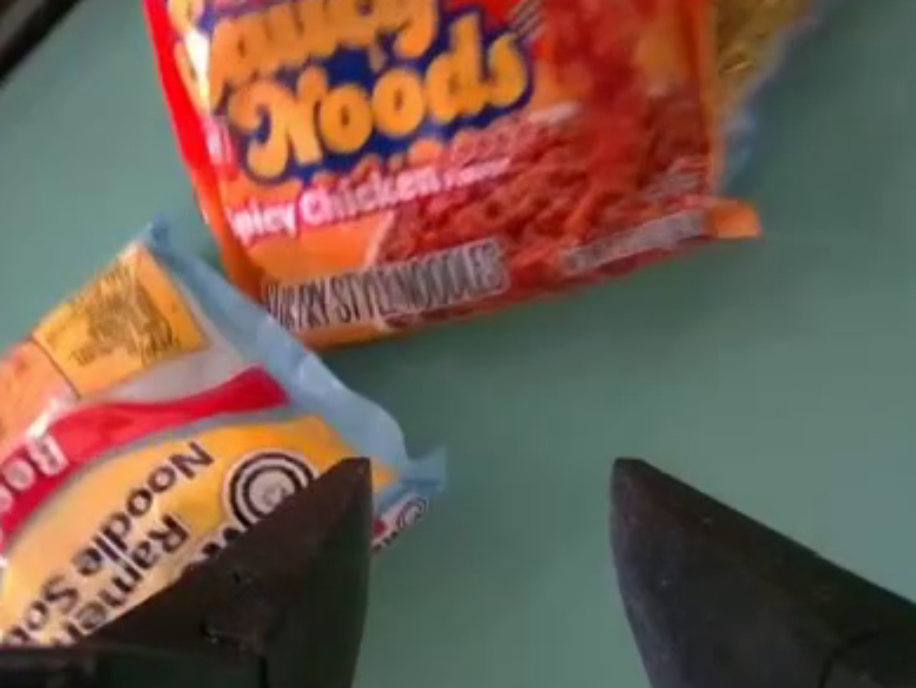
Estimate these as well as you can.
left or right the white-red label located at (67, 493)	Left
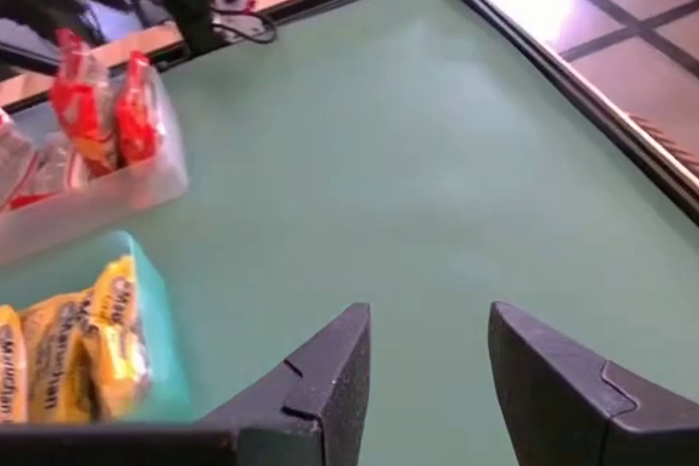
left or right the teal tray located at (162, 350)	Left
